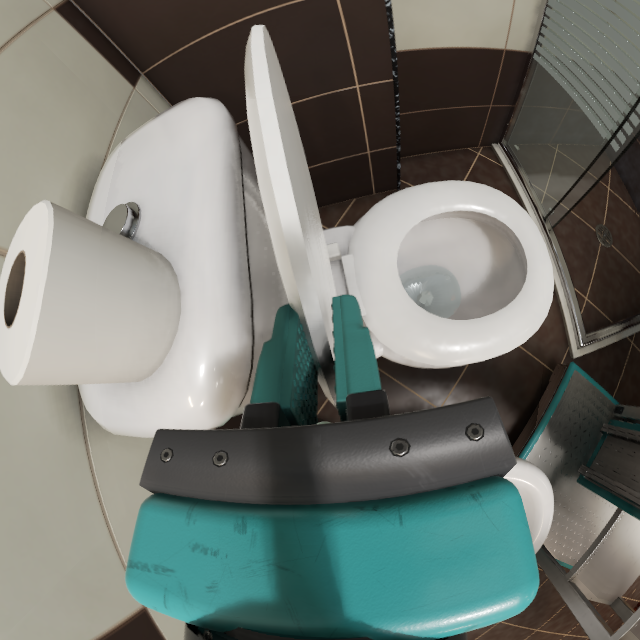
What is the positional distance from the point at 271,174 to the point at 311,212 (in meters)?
0.114

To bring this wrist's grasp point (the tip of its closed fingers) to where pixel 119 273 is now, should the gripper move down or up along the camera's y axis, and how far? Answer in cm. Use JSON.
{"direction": "up", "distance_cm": 2.9}

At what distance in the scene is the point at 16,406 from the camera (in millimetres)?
142

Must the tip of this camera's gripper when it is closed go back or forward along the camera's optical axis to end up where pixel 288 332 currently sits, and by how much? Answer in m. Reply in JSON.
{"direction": "back", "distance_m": 0.025}

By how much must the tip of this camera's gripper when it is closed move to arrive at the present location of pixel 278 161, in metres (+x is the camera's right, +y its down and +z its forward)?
(-0.016, -0.060, -0.044)

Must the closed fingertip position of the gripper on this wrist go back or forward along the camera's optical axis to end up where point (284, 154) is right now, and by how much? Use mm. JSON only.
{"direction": "back", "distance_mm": 43}

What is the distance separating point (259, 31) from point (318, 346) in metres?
0.176

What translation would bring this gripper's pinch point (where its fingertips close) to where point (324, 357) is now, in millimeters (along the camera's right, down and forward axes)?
(0, 11, -10)

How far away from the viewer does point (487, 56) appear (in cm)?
47.3

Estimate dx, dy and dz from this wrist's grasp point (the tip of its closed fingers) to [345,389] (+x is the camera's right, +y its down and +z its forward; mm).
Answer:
(5, 15, -50)

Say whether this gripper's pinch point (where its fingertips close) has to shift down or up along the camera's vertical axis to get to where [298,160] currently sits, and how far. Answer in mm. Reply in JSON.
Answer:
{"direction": "up", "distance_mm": 112}

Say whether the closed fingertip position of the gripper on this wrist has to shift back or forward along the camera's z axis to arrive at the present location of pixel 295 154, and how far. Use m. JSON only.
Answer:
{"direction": "forward", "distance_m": 0.020}

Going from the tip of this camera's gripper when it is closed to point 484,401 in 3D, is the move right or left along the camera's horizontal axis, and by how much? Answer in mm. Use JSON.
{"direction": "right", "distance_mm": 38}

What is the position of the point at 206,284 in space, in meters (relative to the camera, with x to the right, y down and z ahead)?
(-0.073, -0.023, 0.173)

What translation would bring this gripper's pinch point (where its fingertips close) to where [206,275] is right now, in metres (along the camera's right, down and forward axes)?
(-0.076, -0.034, 0.043)

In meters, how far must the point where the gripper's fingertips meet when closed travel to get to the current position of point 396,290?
0.370

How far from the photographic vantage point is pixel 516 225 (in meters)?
0.438

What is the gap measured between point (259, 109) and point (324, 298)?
9.4 centimetres

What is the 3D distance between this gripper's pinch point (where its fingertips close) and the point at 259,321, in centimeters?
11.1

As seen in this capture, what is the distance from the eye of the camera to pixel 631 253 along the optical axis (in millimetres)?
666
